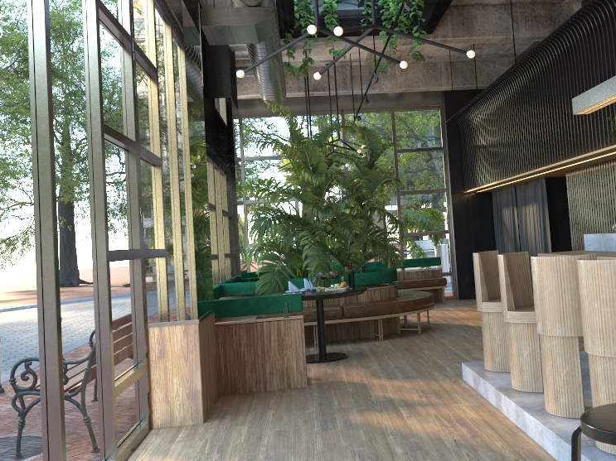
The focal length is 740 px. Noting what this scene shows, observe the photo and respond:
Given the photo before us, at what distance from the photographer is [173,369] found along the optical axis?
19.0ft

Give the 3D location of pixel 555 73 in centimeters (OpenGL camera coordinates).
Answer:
(297, 190, -853)

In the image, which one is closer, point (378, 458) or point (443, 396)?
point (378, 458)

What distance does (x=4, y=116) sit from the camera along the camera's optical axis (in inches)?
135

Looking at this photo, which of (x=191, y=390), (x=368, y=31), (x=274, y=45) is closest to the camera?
(x=368, y=31)

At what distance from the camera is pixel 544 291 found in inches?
172

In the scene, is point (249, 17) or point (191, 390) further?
point (249, 17)

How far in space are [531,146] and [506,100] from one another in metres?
1.30

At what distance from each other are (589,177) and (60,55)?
6.81 meters

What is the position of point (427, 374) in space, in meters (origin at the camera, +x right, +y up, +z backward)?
(1.11, -1.34, -6.84)

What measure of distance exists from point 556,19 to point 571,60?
7.50ft

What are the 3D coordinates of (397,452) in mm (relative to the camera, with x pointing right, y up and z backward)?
(548, -1344, -4510)

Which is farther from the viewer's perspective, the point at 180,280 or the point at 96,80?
the point at 180,280

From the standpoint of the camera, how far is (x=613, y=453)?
3561 millimetres

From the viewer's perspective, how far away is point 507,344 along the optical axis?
5.83 meters

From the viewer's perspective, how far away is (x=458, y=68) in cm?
1325

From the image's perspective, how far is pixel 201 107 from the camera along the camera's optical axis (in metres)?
6.66

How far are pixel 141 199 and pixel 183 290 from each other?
0.76 meters

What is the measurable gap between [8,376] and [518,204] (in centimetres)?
989

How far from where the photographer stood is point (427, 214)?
1408 centimetres

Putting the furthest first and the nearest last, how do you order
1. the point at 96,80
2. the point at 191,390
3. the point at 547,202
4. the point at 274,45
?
the point at 547,202 > the point at 274,45 > the point at 191,390 > the point at 96,80

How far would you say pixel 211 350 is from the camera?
6498mm

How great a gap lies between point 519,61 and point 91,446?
6357mm
